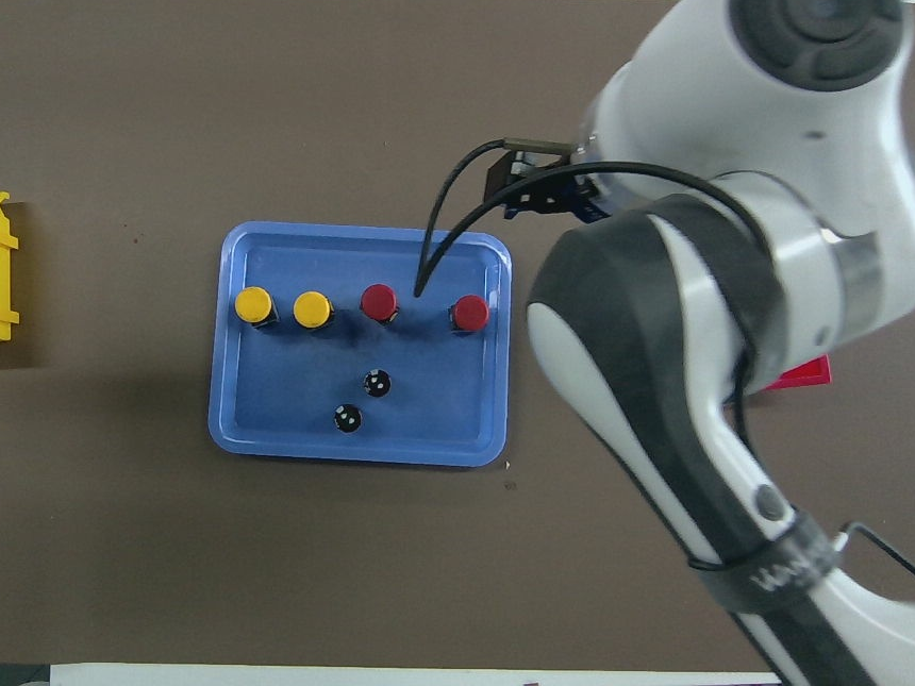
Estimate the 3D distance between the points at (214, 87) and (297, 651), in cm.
66.4
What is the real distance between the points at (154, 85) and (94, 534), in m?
0.534
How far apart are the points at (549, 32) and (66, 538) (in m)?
0.820
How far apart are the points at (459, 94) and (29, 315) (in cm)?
57.4
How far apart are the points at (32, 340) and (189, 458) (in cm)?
22.9
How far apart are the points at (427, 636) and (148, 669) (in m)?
0.313
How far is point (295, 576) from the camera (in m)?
0.819
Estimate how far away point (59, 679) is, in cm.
81.0
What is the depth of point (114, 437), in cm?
84.2
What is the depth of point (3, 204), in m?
0.855
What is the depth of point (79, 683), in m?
0.810
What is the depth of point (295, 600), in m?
0.817
